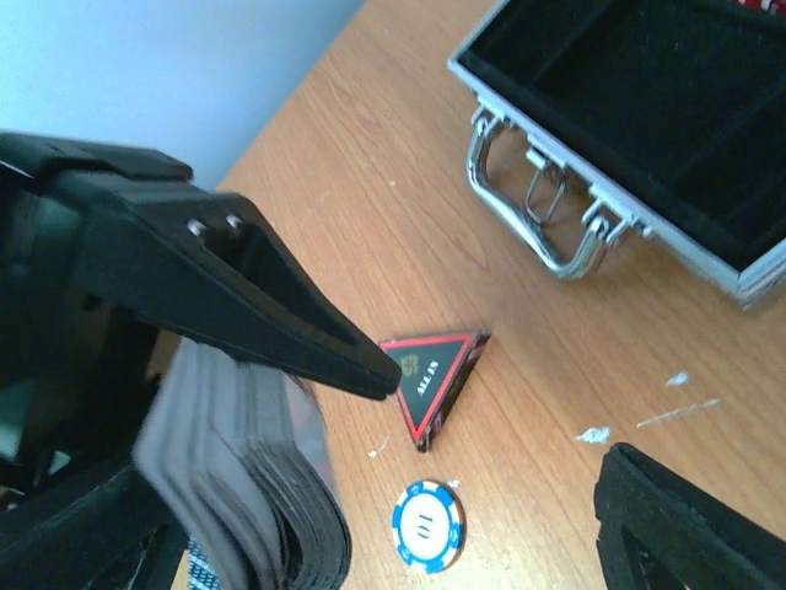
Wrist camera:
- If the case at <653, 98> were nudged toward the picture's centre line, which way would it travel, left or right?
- Left.
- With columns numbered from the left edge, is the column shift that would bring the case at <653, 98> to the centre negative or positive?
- Negative.
